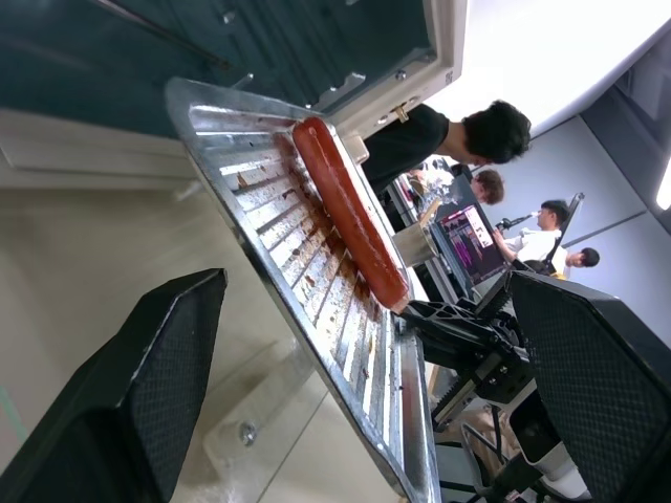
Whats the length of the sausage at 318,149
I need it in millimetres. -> 117
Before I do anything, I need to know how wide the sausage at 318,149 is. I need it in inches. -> 0.7
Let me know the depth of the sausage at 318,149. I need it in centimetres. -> 21.9
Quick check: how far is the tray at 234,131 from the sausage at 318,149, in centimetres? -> 7.0
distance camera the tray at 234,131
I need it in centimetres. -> 15.6
